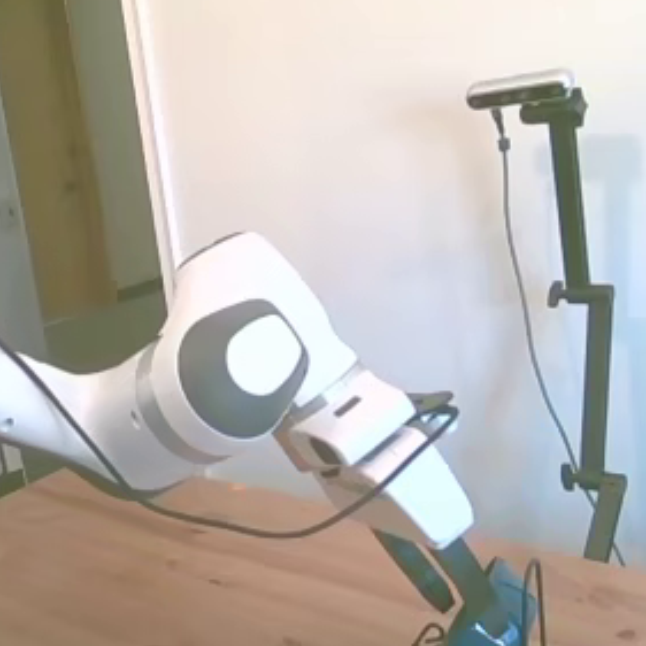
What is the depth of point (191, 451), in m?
0.591
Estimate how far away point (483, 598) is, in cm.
64.4
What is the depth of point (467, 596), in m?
0.640
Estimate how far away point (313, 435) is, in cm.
62.7
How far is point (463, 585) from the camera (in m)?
0.638
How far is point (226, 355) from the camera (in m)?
0.568
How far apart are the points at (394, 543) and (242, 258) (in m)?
0.271
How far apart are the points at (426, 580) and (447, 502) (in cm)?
16.6
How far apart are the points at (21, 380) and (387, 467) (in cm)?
25.2
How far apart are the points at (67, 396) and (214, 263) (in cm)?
14.0
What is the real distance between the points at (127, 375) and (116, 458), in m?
0.060
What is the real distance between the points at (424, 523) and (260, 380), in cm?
14.3
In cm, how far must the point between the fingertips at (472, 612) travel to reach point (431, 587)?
4.5
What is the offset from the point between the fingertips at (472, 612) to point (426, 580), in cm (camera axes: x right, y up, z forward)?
-2.8, 1.6, 3.7
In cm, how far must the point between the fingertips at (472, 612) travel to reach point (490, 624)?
4.9
